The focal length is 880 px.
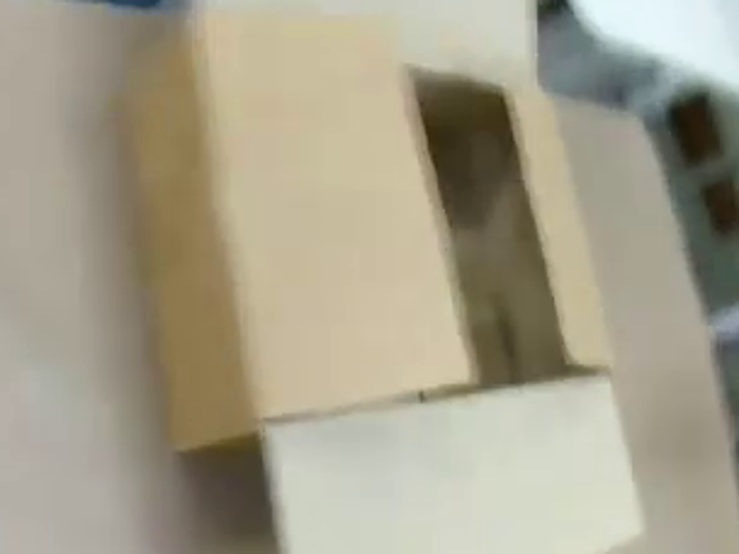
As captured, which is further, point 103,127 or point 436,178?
point 436,178

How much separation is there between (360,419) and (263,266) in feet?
0.35

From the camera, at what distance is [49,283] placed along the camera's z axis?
501mm

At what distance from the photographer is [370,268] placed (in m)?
0.49

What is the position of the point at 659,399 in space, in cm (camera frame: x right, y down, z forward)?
(31.9, 12.8, 92.4)

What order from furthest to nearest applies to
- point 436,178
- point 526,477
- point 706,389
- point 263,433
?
point 706,389
point 436,178
point 526,477
point 263,433

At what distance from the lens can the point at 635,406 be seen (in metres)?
0.89

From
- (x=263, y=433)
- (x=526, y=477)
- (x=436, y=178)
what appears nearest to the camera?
(x=263, y=433)

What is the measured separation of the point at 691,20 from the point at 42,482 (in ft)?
4.28

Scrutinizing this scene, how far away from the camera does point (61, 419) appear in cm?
48.1

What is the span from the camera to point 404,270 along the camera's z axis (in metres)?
0.50

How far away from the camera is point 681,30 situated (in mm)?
1340

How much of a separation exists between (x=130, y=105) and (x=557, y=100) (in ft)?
1.84

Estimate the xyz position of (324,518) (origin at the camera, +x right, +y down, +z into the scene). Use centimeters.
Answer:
(-2.3, 13.1, 46.6)

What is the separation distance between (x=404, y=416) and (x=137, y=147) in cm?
24.0

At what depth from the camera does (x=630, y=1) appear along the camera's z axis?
48.63 inches

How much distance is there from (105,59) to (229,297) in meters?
0.22

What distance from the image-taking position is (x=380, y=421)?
51.1 cm

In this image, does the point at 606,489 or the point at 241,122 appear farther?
the point at 606,489

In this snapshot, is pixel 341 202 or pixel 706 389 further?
pixel 706 389

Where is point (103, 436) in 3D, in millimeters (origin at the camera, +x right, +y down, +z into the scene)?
(-155, 93, 495)

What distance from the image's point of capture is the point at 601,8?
1.15 m

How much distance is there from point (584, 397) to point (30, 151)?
0.43 meters
